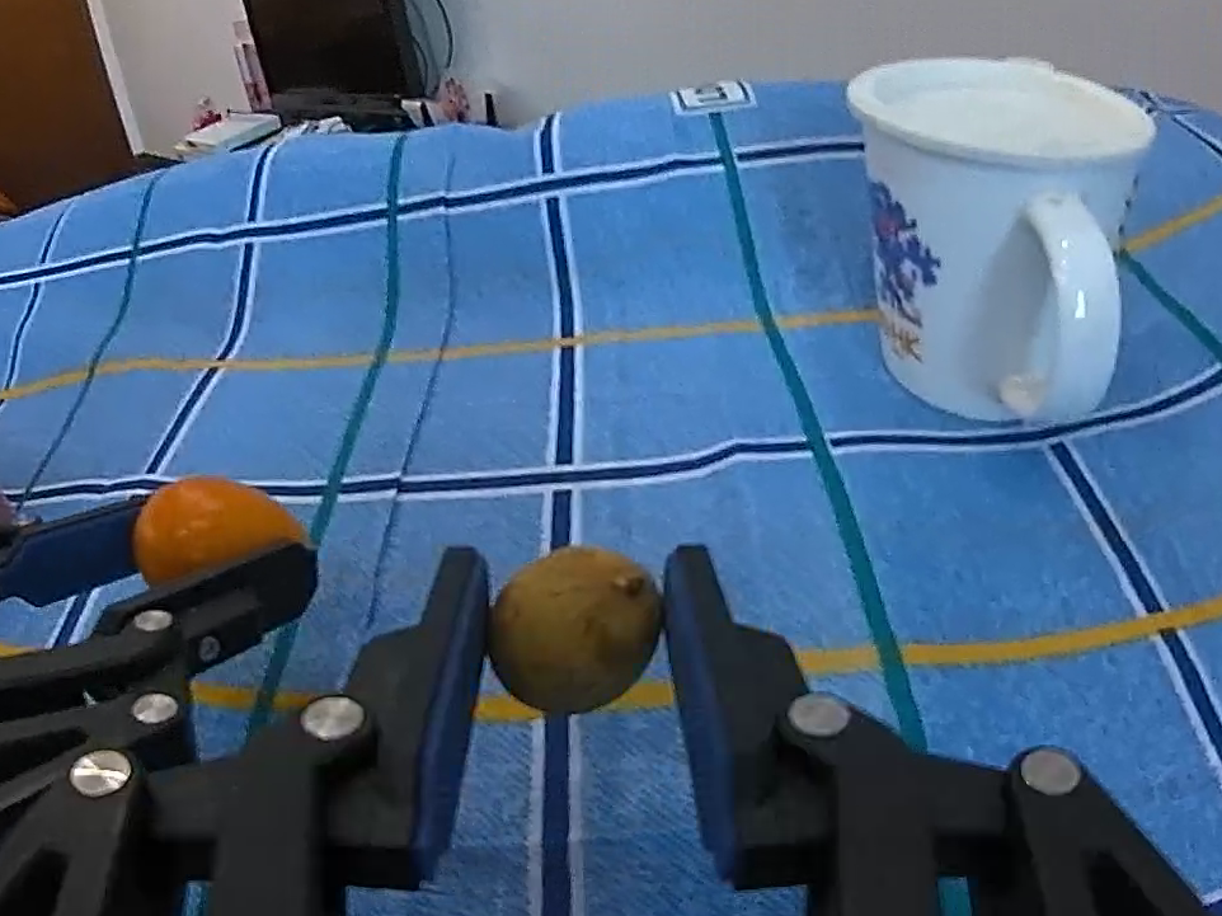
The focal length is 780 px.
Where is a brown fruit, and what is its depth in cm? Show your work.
Pixel: (574, 625)
Edges: (508, 581), (639, 675)
Size in the image = √((639 − 508)² + (675 − 581)²) = 161 px
True size ≈ 2.5 cm
Distance = focal length × true size / size in the image = 780 × 2.5 / 161 = 12.1 cm
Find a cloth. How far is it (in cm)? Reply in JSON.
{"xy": [602, 322], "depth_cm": 30.5}
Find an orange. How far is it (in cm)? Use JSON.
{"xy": [200, 522], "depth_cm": 15.7}
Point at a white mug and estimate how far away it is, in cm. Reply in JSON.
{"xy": [997, 167], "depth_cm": 17.3}
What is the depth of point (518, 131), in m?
0.349
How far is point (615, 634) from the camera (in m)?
0.113
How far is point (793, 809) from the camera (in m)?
0.068
